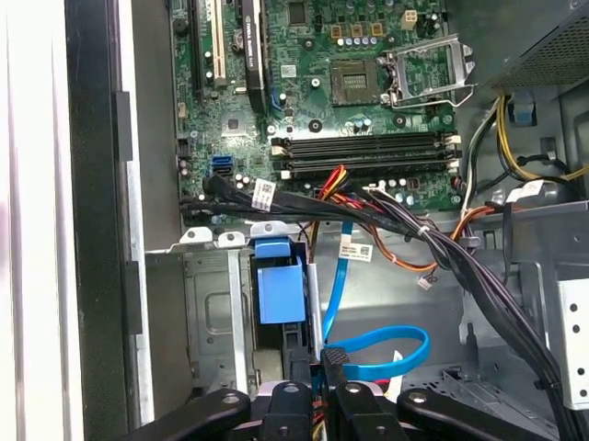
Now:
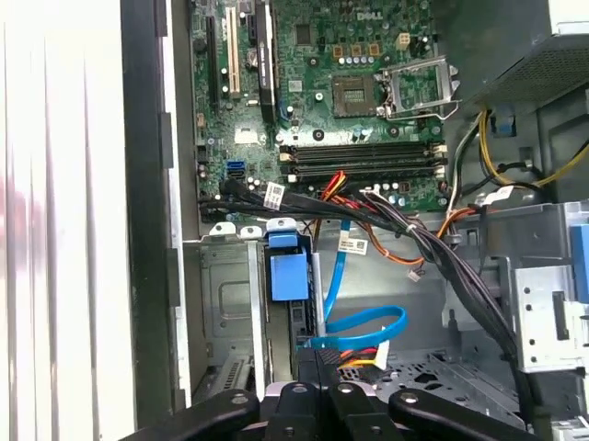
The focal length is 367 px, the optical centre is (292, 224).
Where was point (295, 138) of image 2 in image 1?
[289, 129]
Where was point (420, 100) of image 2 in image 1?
[429, 85]
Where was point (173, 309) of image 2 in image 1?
[133, 337]
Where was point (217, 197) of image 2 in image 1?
[201, 197]
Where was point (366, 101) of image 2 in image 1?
[369, 87]
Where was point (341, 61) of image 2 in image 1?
[340, 42]
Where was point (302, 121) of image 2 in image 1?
[297, 111]
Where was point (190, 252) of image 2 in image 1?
[172, 259]
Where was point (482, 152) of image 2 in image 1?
[501, 143]
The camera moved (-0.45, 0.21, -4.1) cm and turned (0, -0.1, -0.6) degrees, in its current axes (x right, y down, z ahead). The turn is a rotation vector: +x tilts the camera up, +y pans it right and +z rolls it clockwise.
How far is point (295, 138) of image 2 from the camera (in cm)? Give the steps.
Match in image 1: (289, 129)
Lens distortion: small
With the camera's turn undone = (289, 129) rotated by (0, 0.1, 0.6) degrees = (291, 129)
Disparity in y = 129 - 138 = -9 px, too small to triangulate
Depth by eye ≈ 35.9 cm
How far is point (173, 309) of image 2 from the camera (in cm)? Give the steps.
Match in image 1: (133, 337)
Lens distortion: small
With the camera's turn undone = (133, 337) rotated by (0, 0.1, 0.6) degrees = (133, 335)
Disparity in x = 133 - 173 = -40 px
Pixels from centre = 133 - 292 = -159 px
Depth = (focal length · move right - pixels from centre · move ahead) / disparity = (367 · (-0.45) - (-159) · (-4.1)) / (-40) = (-165.15 - 651.9) / (-40) = -817.05 / (-40) = 20.4 cm
